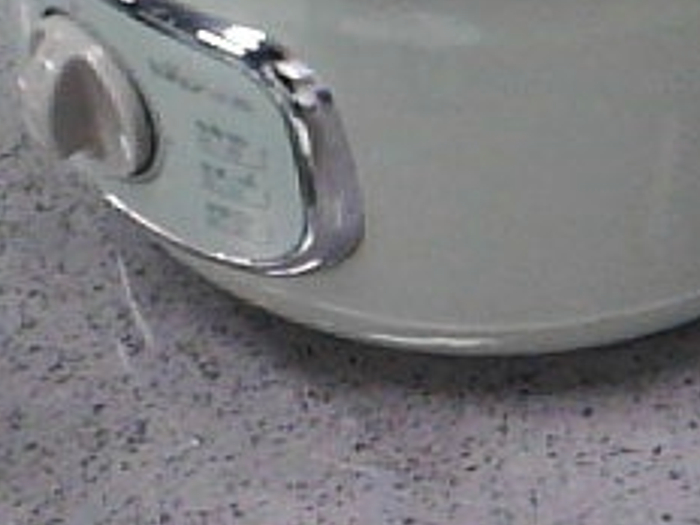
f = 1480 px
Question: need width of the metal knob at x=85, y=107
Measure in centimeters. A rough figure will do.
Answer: The metal knob at x=85, y=107: about 3 centimeters.

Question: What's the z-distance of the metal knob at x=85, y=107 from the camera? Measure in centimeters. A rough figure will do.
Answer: It's about 33 centimeters away.

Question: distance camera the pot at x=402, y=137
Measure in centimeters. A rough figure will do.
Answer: 30 centimeters from the camera.

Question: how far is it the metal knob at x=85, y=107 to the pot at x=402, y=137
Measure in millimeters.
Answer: About 76 millimeters.

